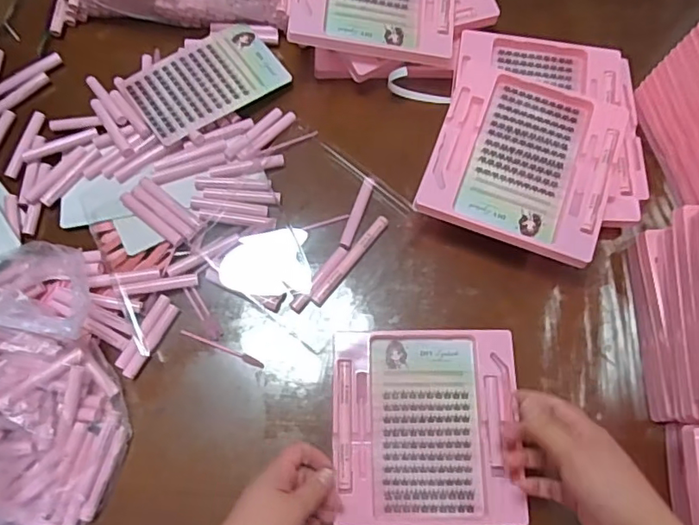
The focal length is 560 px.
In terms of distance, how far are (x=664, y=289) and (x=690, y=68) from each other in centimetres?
23.9

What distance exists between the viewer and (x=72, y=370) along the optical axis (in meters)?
0.55

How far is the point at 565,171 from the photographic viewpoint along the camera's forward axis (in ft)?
2.02

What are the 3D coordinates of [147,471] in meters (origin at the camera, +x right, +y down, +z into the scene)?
(-0.208, 0.215, 0.576)

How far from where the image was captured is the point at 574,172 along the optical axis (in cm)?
61.2

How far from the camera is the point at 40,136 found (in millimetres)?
673

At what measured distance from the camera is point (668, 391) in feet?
1.82

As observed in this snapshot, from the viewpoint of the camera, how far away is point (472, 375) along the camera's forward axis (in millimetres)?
593

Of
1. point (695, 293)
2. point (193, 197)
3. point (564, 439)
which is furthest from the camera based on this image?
point (193, 197)

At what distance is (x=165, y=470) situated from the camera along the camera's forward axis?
0.57 m

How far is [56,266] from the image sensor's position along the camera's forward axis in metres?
0.56

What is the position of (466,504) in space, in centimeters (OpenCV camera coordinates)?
(11.7, 24.2, 55.9)

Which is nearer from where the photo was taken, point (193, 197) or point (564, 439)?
point (564, 439)

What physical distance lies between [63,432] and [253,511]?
0.22 m

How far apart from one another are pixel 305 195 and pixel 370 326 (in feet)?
0.56

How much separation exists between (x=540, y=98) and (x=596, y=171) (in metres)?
0.11

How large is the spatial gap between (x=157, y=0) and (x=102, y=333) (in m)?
0.42

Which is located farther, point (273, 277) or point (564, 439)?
point (273, 277)

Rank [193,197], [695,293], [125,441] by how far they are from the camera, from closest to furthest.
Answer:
[695,293] < [125,441] < [193,197]

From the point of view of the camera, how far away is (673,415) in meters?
0.55

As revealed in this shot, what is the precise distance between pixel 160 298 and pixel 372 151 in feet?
0.99

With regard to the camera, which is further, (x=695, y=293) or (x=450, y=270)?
(x=450, y=270)

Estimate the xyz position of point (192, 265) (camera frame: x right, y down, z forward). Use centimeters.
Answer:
(-17.4, 0.3, 62.2)
